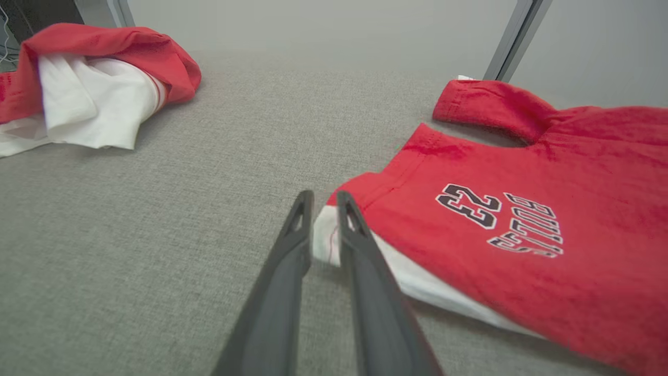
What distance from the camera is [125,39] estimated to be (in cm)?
20.1

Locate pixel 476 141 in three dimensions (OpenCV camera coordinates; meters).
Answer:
(0.122, -0.033, 0.216)

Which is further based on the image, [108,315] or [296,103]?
[296,103]

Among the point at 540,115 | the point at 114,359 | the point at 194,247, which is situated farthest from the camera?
the point at 540,115

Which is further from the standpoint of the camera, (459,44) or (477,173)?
(459,44)

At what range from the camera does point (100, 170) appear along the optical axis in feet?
0.597

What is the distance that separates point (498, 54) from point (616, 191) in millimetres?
557

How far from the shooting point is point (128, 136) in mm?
189

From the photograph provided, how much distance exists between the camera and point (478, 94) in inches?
8.34

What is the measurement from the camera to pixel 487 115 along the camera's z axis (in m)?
0.211

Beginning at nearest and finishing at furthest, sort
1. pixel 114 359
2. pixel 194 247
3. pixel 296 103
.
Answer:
pixel 114 359, pixel 194 247, pixel 296 103

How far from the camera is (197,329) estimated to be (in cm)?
11.7

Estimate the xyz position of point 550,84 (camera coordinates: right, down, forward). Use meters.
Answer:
(0.524, -0.231, 0.595)

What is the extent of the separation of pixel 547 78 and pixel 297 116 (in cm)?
67.2

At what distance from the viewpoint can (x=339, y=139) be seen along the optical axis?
0.212 m

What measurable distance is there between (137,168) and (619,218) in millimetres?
312

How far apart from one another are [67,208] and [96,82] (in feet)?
0.325

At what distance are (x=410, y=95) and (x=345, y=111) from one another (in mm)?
85

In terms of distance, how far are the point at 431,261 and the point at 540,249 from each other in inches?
2.18

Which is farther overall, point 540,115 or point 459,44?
point 459,44

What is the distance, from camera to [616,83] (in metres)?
0.556

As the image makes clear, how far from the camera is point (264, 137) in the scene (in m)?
0.211

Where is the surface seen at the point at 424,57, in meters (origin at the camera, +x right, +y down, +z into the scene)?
(0.219, -0.297, 0.609)
